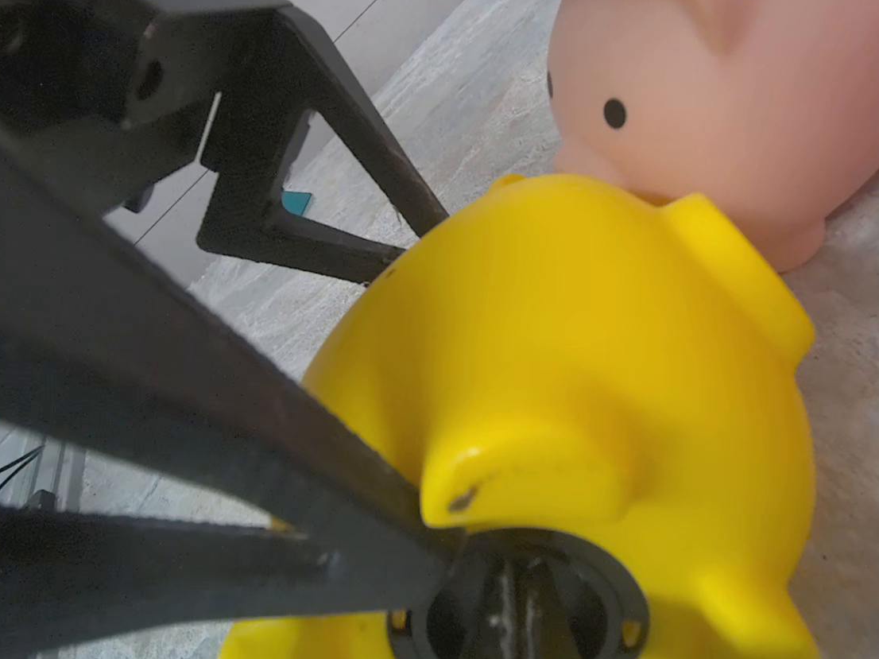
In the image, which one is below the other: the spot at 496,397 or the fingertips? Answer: the fingertips
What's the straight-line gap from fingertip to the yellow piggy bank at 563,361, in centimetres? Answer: 4.3 centimetres
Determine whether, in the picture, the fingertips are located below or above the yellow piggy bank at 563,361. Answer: below
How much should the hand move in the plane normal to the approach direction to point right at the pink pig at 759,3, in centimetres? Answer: 5.2 centimetres to the right, 8.6 centimetres up
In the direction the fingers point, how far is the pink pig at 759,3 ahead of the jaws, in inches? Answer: 2.7 inches
